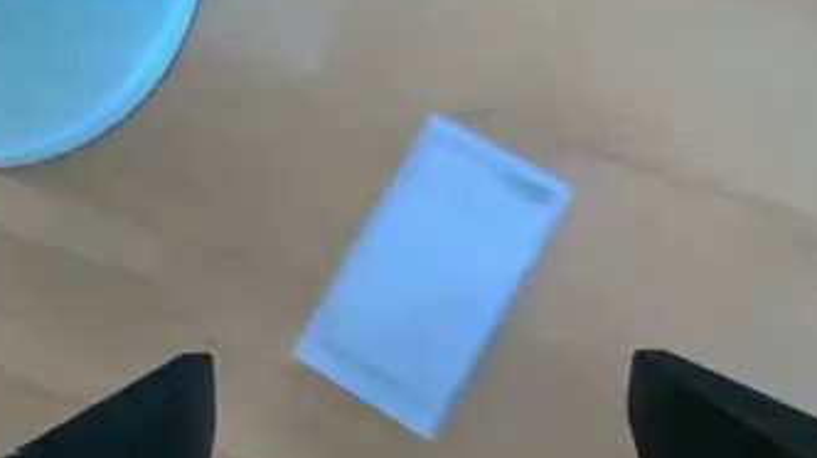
the pale lilac block near (431,274) est. width: 4 cm
the pale lilac block near (431,274) actual length: 6 cm
